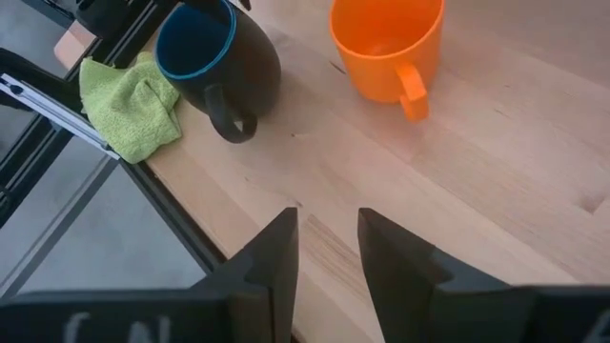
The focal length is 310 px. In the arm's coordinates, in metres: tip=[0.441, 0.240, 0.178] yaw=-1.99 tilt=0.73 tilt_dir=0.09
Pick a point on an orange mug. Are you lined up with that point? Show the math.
Orange mug: pixel (384, 30)
Going straight down, the gripper lands at: (400, 242)
Offset right in the image ≈ 0.004 m
Offset up in the image ≈ 0.198 m
Image right, in the arm's axes = (cos(yaw), sin(yaw)) = (cos(-1.99), sin(-1.99)) = (-0.407, -0.913)
Image up, in the arm's axes = (-sin(yaw), cos(yaw)) = (0.913, -0.407)
Move = offset right · image right + offset up · image up = 0.004 · (-0.407, -0.913) + 0.198 · (0.913, -0.407) = (0.179, -0.084) m
New position = tip + move = (0.441, 0.240) + (0.179, -0.084) = (0.620, 0.156) m
Length of the move = √(0.179² + (-0.084)²) = 0.198 m
Lined up (within 0.02 m)? 0.198 ≥ 0.02, so no
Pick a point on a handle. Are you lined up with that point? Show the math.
Handle: pixel (223, 113)
Going straight down, the gripper lands at: (400, 242)
Offset right in the image ≈ -0.129 m
Offset up in the image ≈ 0.107 m
Image right, in the arm's axes = (cos(yaw), sin(yaw)) = (cos(-1.99), sin(-1.99)) = (-0.407, -0.913)
Image up, in the arm's axes = (-sin(yaw), cos(yaw)) = (0.913, -0.407)
Move = offset right · image right + offset up · image up = -0.129 · (-0.407, -0.913) + 0.107 · (0.913, -0.407) = (0.150, 0.074) m
New position = tip + move = (0.441, 0.240) + (0.150, 0.074) = (0.591, 0.314) m
Length of the move = √(0.150² + 0.074²) = 0.167 m
Lined up (within 0.02 m)? 0.167 ≥ 0.02, so no
